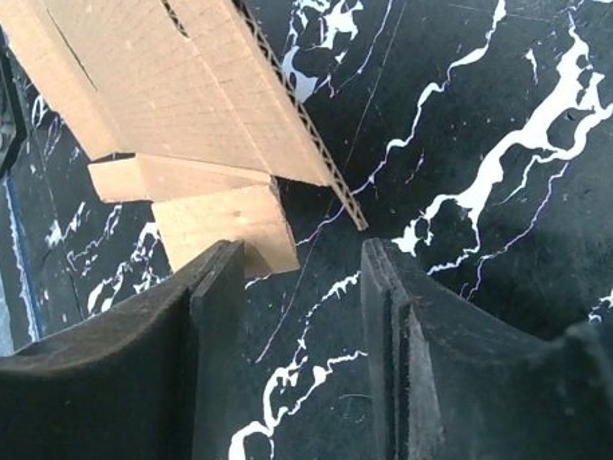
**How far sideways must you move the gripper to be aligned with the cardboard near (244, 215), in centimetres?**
left 1.8 centimetres

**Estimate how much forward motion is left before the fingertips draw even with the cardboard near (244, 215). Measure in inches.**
approximately 0.7 inches

